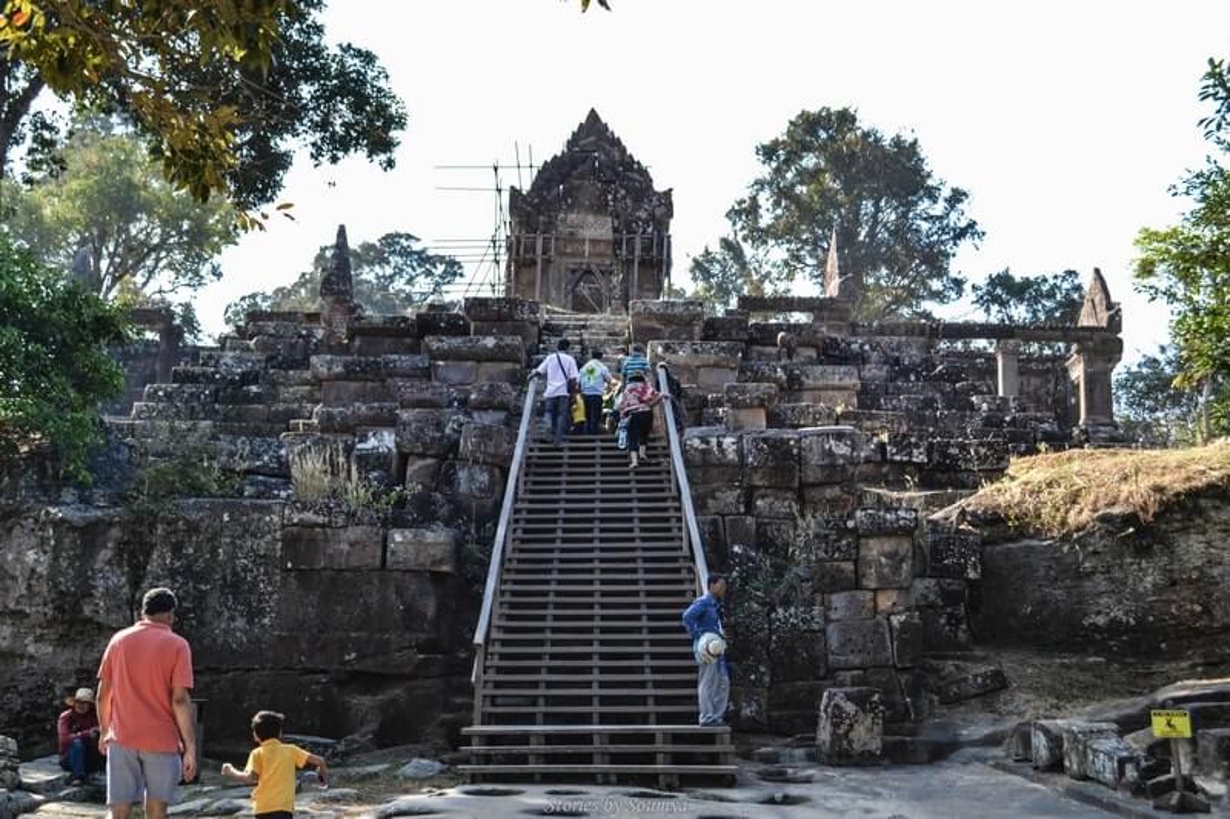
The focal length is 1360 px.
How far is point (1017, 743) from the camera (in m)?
9.469
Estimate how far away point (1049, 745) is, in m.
8.984
